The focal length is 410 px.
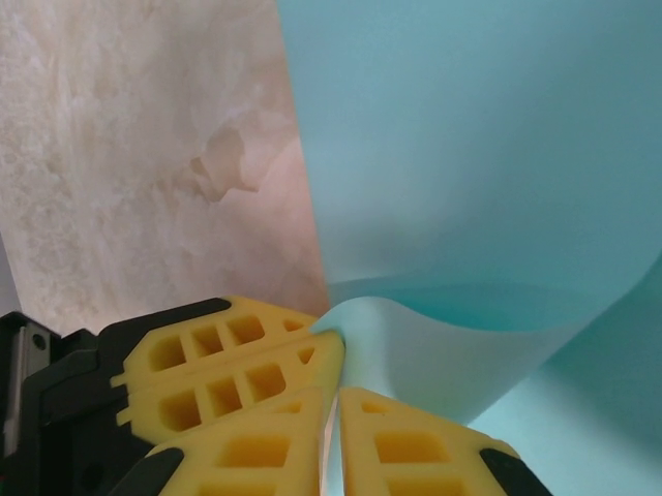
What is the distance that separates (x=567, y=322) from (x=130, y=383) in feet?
0.357

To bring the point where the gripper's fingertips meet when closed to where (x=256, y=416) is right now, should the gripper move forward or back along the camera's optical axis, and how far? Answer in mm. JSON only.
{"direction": "back", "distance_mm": 19}

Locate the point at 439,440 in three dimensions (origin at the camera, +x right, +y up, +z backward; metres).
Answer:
(0.018, -0.031, -0.067)

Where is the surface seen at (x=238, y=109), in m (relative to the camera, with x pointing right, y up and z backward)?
(-0.035, 0.053, -0.151)

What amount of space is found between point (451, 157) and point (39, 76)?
321 millimetres

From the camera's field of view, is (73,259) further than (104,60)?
Yes

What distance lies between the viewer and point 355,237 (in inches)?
4.98

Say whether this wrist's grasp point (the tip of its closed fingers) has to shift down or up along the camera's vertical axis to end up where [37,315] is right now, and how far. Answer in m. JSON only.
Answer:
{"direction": "down", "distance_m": 0.038}

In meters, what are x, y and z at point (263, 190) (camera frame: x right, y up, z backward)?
(-0.025, 0.023, -0.151)

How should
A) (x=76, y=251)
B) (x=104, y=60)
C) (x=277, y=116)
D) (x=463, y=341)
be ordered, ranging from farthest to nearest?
(x=76, y=251)
(x=104, y=60)
(x=277, y=116)
(x=463, y=341)

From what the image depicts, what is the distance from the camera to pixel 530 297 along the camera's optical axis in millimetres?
94

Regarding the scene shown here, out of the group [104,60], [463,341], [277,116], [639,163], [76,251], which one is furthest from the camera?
[76,251]

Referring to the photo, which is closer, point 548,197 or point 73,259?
point 548,197

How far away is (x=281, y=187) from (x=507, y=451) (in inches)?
4.23

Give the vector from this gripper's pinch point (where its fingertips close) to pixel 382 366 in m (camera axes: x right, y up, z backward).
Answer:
(0.014, 0.002, -0.026)

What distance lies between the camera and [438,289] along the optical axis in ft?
0.362

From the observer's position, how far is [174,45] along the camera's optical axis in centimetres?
16.9

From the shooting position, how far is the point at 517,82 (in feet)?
0.286

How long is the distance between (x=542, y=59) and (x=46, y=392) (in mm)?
147

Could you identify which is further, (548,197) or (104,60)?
(104,60)

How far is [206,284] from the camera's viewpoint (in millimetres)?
193

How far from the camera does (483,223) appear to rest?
3.86 inches

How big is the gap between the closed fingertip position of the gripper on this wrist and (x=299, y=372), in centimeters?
2.1

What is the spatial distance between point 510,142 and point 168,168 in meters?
0.158

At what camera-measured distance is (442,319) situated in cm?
11.2

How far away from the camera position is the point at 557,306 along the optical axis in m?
0.091

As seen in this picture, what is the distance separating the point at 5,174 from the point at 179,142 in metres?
0.369
